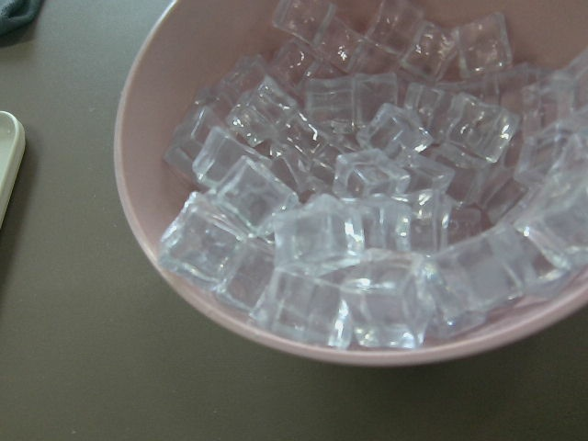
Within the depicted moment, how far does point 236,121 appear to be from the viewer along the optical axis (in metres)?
0.200

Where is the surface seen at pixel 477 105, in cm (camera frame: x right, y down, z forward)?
(8.4, -5.4, 19.6)

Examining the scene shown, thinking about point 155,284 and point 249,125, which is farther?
point 155,284

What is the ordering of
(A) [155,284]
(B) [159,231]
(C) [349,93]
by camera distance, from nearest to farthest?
(B) [159,231]
(C) [349,93]
(A) [155,284]

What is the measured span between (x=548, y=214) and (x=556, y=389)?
0.104 m

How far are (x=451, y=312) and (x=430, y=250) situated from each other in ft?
0.140

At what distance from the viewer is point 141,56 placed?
18.2 centimetres

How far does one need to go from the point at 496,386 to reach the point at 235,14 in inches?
8.24

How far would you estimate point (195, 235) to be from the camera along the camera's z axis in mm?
148

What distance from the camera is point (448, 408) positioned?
0.628ft

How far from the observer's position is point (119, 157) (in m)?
0.163

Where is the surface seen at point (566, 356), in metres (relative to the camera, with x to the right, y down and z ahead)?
(0.120, 0.059, 0.187)

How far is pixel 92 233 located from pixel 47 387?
0.094 meters

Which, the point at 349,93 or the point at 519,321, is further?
the point at 349,93

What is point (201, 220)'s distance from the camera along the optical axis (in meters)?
0.148

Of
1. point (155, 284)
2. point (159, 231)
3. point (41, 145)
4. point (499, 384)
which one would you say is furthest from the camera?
point (41, 145)

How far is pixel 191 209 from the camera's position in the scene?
0.484 feet

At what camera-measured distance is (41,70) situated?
353 millimetres

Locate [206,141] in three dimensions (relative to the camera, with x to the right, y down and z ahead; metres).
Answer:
(-0.038, -0.035, 0.183)

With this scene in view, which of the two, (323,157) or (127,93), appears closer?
(127,93)

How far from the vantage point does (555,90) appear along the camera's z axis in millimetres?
169

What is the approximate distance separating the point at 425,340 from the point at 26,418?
0.237 metres

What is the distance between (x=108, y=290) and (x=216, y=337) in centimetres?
7.8
